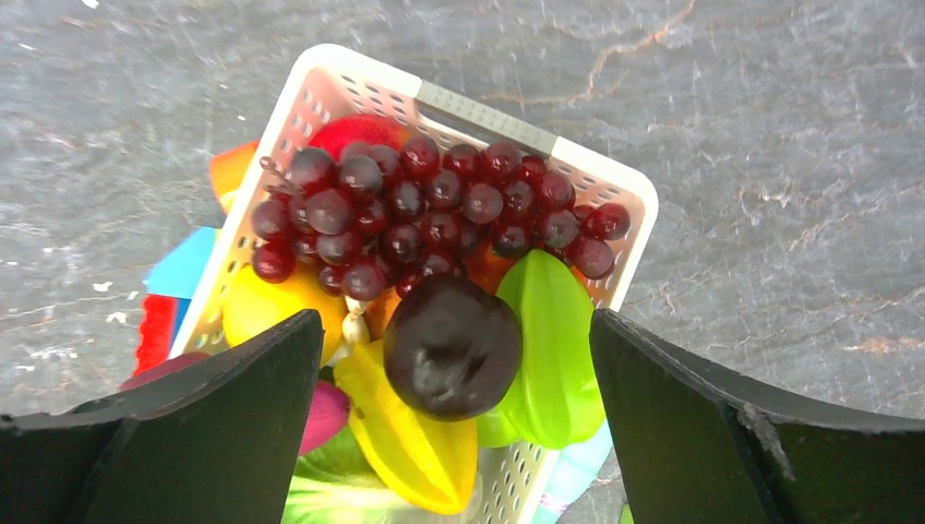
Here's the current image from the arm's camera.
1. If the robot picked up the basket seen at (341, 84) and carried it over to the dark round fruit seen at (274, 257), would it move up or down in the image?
down
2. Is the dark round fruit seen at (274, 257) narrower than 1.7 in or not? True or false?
true
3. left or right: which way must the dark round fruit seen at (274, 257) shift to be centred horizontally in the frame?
right
